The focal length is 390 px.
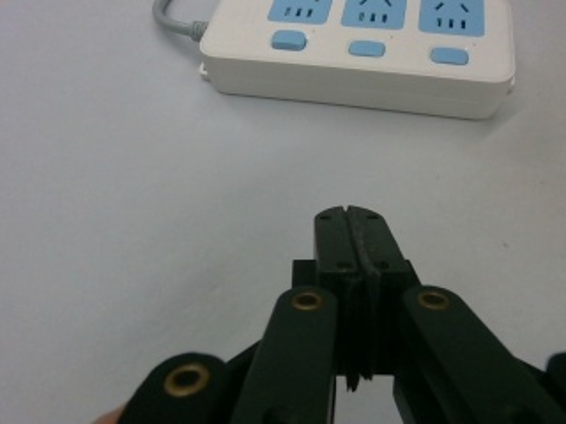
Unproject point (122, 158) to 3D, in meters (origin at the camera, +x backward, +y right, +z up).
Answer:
(-0.221, -0.088, 0.030)

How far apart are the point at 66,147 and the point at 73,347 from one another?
4.55 inches

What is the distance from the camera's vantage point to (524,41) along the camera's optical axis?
0.767 ft

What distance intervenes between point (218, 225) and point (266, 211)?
0.081ft

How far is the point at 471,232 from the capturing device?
0.176 meters

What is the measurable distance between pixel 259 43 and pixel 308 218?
100mm

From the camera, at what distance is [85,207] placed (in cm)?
20.8

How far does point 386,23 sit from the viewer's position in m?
0.204

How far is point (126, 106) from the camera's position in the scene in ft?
0.786

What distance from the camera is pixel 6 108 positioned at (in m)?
0.251

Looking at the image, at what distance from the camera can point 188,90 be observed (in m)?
0.240

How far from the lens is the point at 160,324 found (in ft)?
0.569

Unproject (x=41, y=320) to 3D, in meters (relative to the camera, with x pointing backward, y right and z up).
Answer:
(-0.181, -0.108, -0.049)

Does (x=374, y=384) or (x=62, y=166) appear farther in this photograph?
(x=62, y=166)

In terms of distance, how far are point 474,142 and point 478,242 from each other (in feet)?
0.198

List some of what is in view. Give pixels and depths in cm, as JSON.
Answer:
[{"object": "strip", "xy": [363, 48], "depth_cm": 19.8}]

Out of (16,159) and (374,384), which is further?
(16,159)

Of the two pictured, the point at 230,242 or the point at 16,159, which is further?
the point at 16,159
